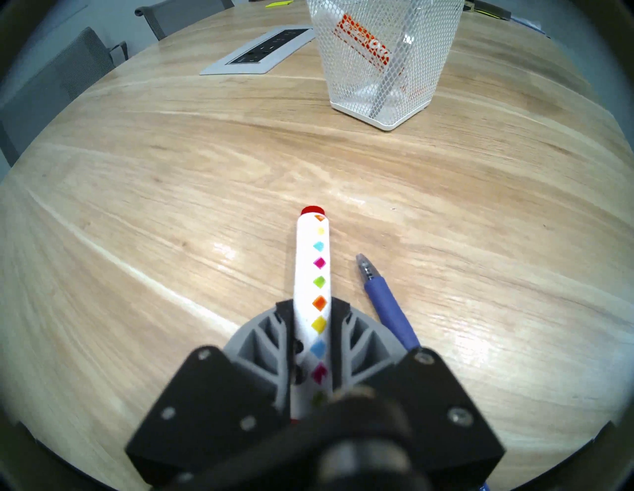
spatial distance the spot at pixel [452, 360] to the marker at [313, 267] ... 8 cm
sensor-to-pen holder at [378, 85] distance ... 16 cm
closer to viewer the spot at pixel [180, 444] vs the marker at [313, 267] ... the spot at pixel [180, 444]
